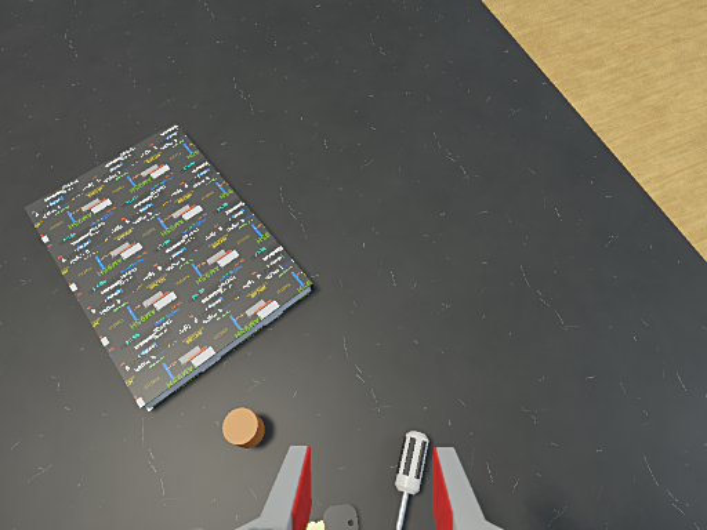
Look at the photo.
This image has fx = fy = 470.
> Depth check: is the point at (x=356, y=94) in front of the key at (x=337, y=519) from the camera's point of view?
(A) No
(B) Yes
A
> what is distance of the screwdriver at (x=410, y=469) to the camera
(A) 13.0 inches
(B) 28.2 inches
A
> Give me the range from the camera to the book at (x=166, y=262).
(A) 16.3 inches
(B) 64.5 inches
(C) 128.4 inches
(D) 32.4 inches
A
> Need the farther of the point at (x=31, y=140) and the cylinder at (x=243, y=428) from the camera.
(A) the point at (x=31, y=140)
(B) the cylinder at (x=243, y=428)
A
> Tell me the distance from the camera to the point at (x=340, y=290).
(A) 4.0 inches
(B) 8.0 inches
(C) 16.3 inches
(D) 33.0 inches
C
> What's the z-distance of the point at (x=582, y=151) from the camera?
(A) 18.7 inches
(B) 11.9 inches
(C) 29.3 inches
A
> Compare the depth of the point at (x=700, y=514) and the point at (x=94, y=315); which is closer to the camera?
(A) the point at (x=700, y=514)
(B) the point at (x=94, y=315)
A
